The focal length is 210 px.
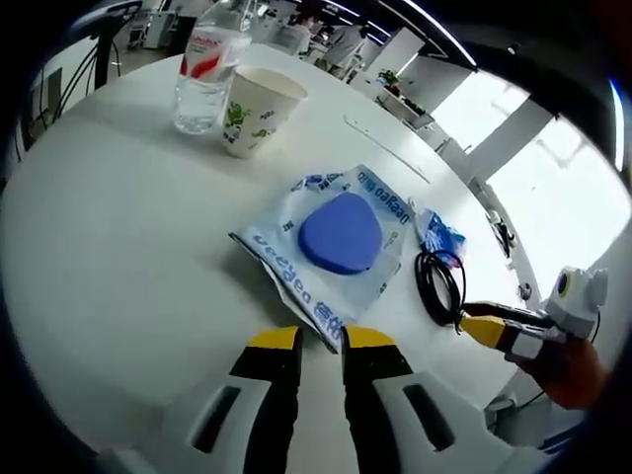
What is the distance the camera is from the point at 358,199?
0.235 metres

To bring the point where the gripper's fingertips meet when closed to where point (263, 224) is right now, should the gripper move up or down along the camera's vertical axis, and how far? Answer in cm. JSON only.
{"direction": "up", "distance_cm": 5.9}

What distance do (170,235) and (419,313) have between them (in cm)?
25.1

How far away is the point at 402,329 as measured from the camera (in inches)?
7.19

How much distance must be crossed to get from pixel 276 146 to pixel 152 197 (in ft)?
0.500

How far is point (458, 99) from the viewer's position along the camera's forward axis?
9.389ft

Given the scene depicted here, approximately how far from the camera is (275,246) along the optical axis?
0.144 metres

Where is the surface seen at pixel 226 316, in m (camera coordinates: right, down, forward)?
(-0.059, 0.050, 0.113)

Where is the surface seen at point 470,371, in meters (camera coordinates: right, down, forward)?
(0.229, 0.210, 0.206)

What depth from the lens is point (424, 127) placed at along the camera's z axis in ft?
9.093

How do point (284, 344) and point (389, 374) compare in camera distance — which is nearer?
point (389, 374)

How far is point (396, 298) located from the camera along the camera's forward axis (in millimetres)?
200

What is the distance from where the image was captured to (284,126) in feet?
0.863

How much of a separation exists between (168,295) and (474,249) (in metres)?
0.647

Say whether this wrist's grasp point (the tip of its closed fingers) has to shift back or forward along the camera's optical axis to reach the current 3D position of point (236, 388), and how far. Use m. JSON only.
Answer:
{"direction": "back", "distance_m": 0.070}

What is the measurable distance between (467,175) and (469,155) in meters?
1.621

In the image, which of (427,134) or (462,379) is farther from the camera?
(427,134)

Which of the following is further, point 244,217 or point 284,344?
point 244,217

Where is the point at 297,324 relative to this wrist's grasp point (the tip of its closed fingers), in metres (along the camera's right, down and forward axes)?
(-0.014, 0.011, 0.011)

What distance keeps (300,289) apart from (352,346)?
5.9 cm

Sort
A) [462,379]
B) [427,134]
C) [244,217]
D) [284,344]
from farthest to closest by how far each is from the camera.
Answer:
1. [427,134]
2. [462,379]
3. [244,217]
4. [284,344]

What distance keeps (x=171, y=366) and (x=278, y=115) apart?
0.201m

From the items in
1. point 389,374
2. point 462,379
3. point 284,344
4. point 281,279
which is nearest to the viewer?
point 389,374

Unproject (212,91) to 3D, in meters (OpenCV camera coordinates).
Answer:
(-0.100, -0.132, 0.137)

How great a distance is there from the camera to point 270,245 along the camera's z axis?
0.138 m

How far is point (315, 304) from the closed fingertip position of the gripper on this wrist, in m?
0.012

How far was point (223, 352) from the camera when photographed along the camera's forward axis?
0.100 metres
